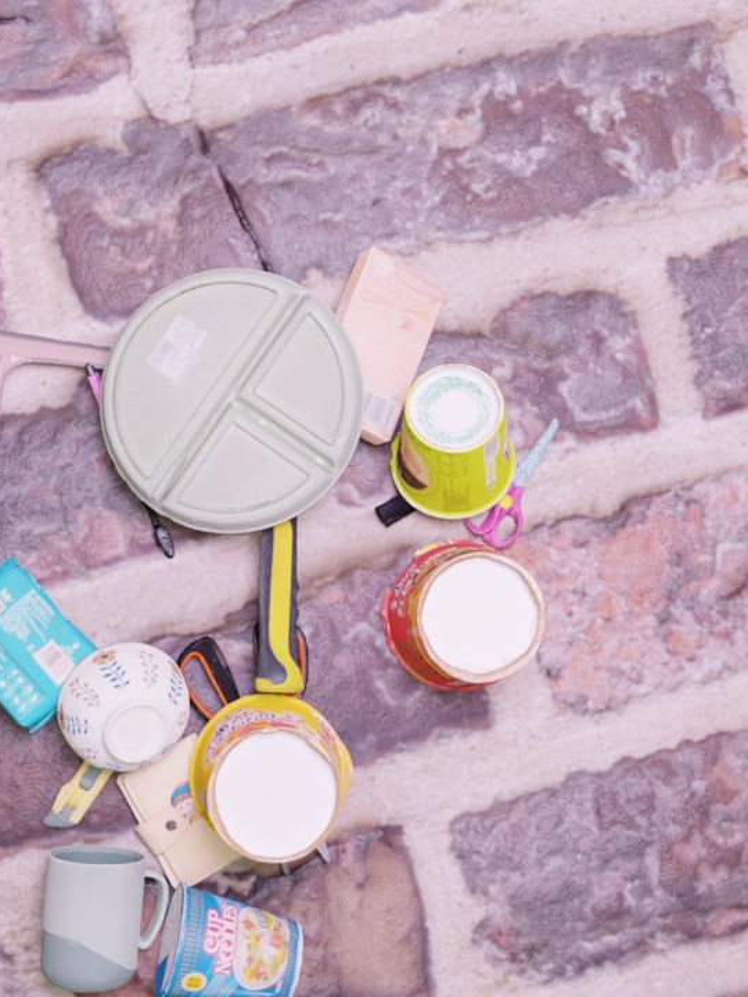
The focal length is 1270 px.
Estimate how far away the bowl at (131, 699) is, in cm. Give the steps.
Endpoints: (57, 707), (189, 707)
Actual size: about 11.2 cm
Size in the image = 189 - 57 = 132 px
Depth = focal length * actual size / size in the image = 1270 * 11.2 / 132 = 107.8 cm
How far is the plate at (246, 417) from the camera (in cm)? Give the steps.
Endpoints: (229, 268), (229, 534)
Actual size: about 22.6 cm
Size in the image = 534 - 268 = 266 px
Depth = focal length * actual size / size in the image = 1270 * 22.6 / 266 = 107.9 cm
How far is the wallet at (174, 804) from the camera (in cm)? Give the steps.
Endpoints: (159, 758), (205, 879)
Actual size: about 11.4 cm
Size in the image = sqrt((205 - 159)^2 + (879 - 758)^2) = 129 px
Depth = focal length * actual size / size in the image = 1270 * 11.4 / 129 = 112.2 cm
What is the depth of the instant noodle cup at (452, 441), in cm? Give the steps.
Endpoints: (455, 363), (455, 520)
Actual size: about 13.5 cm
Size in the image = 520 - 363 = 157 px
Depth = focal length * actual size / size in the image = 1270 * 13.5 / 157 = 109.2 cm
